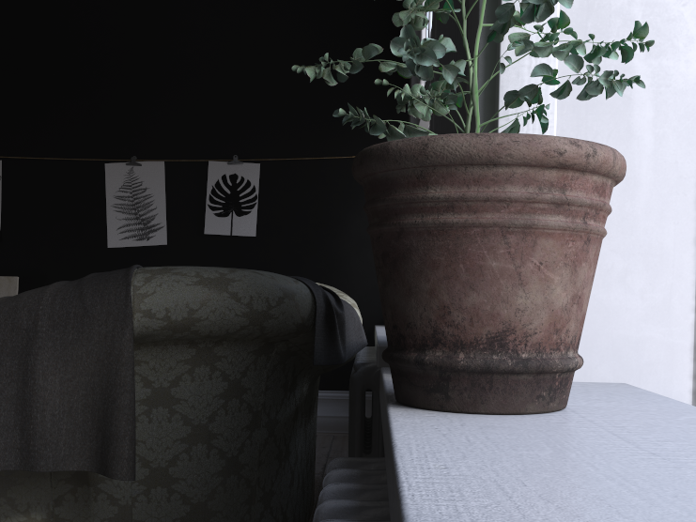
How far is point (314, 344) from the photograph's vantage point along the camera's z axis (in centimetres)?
256

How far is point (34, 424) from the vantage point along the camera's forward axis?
7.08ft

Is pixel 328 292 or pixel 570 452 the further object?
pixel 328 292

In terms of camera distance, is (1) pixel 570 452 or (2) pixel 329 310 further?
(2) pixel 329 310

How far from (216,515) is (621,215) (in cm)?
158

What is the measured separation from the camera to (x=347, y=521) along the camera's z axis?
87 centimetres

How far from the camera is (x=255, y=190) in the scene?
6.54 meters

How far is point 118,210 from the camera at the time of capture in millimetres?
6578

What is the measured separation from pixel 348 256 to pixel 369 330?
0.60 m

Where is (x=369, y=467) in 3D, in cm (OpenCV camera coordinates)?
(3, 30, 121)

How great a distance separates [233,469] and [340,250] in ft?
13.3

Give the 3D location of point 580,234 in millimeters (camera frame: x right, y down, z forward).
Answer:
(292, -33, 1041)

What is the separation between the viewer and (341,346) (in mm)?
2727

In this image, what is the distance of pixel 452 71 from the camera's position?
42.6 inches

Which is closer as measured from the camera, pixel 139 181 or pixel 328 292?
pixel 328 292

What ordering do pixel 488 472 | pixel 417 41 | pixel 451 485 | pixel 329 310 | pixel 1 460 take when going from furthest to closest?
pixel 329 310, pixel 1 460, pixel 417 41, pixel 488 472, pixel 451 485

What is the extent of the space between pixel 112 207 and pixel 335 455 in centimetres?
269

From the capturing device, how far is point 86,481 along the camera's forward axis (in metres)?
2.39

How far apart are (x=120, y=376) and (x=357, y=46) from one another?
4869mm

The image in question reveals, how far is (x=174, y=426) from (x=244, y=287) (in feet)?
1.56

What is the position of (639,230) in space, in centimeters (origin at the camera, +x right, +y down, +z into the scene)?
(53, -6, 151)

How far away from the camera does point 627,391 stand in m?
1.35

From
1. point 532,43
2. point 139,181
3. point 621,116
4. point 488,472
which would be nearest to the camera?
point 488,472
